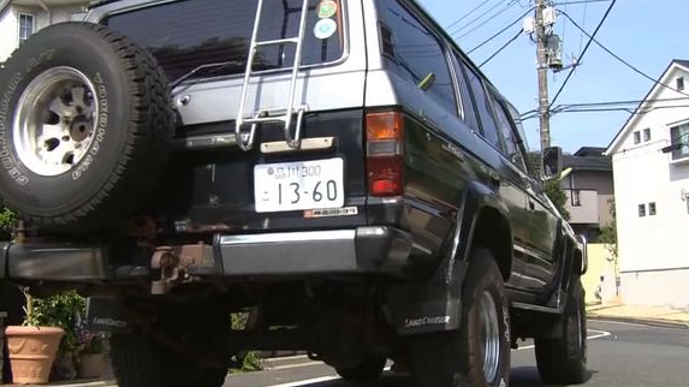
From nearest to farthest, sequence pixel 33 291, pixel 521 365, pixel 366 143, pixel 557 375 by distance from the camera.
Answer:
pixel 366 143, pixel 33 291, pixel 557 375, pixel 521 365

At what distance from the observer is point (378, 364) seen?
7.08 metres

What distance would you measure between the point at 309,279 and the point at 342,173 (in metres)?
0.52

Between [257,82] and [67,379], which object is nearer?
[257,82]

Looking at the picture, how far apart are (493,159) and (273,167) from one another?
2.14m

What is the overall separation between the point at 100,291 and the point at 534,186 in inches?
154

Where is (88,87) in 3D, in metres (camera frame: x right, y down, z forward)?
(-1.19, -0.49, 3.77)

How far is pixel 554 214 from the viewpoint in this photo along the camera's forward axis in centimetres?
737

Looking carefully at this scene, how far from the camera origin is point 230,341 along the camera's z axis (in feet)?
15.2

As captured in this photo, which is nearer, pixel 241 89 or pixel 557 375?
pixel 241 89

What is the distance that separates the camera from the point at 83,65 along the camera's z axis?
3762 mm

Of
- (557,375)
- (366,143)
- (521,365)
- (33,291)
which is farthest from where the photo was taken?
(521,365)

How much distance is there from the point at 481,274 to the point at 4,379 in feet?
17.3

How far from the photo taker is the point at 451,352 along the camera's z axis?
4.17 meters

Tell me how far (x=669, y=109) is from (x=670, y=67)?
1251 millimetres

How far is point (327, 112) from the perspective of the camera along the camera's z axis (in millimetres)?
3710

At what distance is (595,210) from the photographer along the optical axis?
1831 inches

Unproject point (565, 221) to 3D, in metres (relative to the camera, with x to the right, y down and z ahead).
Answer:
(2.13, 0.27, 8.10)

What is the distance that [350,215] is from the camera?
361 centimetres

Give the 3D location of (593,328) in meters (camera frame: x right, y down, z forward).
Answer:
(6.57, 3.57, 22.33)

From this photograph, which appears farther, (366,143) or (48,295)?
(48,295)

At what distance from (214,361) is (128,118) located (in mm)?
1736

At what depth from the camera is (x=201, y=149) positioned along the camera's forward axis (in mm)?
3886
